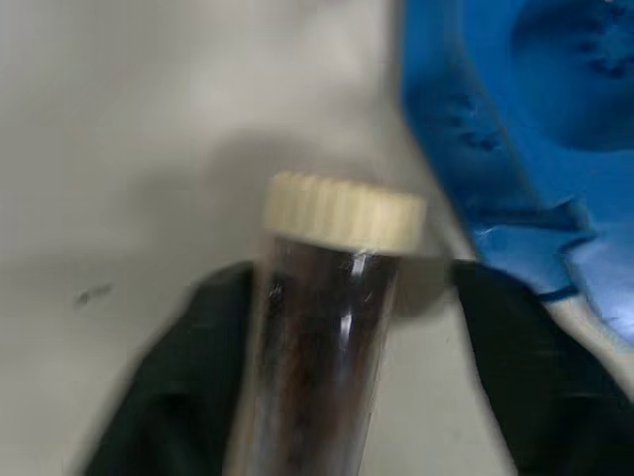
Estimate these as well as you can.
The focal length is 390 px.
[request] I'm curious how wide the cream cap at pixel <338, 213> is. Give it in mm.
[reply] 14 mm.
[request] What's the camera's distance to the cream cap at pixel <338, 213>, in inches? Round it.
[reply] 3 in.
